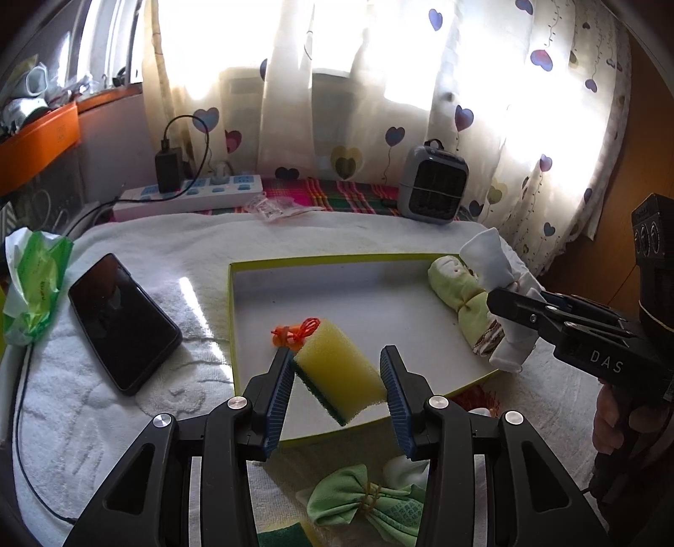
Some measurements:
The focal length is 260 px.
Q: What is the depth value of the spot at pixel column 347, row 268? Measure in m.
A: Approximately 0.254 m.
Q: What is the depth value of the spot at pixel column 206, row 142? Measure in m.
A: Approximately 0.340 m.
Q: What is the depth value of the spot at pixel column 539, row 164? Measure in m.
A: Approximately 0.589 m.
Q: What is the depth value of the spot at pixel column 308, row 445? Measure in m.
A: Approximately 0.153 m.
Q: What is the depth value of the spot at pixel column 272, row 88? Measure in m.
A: Approximately 0.306 m.
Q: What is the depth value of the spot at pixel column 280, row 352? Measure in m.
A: Approximately 0.111 m.
